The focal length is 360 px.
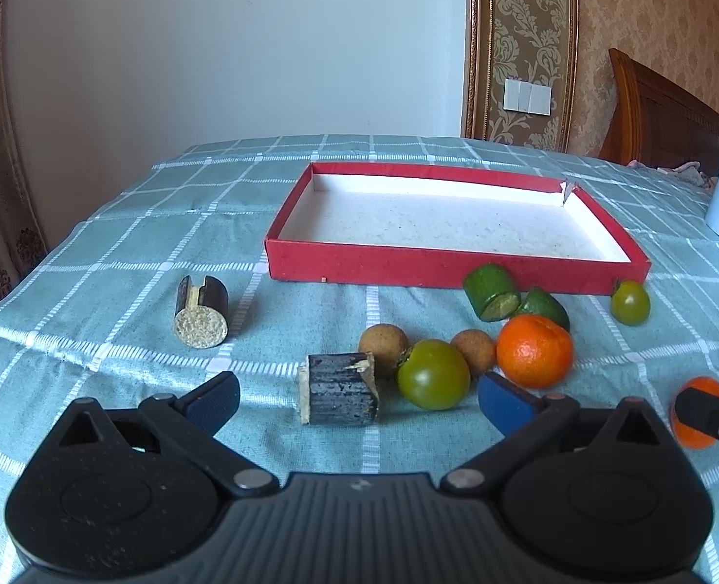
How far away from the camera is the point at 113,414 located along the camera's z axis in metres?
0.080

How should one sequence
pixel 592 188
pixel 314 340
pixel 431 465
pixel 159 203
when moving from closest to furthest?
pixel 431 465 → pixel 314 340 → pixel 159 203 → pixel 592 188

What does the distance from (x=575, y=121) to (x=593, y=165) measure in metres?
0.533

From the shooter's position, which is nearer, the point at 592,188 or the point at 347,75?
the point at 592,188

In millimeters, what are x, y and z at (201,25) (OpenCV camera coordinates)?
(-380, -635, 632)

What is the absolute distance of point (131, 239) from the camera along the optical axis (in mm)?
331

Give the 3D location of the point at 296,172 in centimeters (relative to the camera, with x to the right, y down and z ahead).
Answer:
(-8.8, -16.7, 48.3)

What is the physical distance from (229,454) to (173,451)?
0.016m

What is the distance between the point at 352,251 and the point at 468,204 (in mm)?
202

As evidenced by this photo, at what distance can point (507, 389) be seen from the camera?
0.371ft

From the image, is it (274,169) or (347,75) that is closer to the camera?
(274,169)

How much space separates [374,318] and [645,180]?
2.541ft

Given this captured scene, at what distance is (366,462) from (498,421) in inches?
2.60

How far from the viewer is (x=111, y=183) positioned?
0.785 meters

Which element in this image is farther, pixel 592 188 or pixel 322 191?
pixel 592 188

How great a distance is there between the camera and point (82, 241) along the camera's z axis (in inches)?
13.15

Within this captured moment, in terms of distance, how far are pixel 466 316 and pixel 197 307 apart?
172 mm

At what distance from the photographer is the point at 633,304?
212 millimetres

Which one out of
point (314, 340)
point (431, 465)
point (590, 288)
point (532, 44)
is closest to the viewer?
point (431, 465)

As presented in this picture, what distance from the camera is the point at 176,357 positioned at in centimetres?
20.2

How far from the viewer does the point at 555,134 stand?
931 mm

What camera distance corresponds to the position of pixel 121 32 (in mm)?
571

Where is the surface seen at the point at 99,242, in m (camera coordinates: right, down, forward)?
(-0.293, -0.054, 0.329)
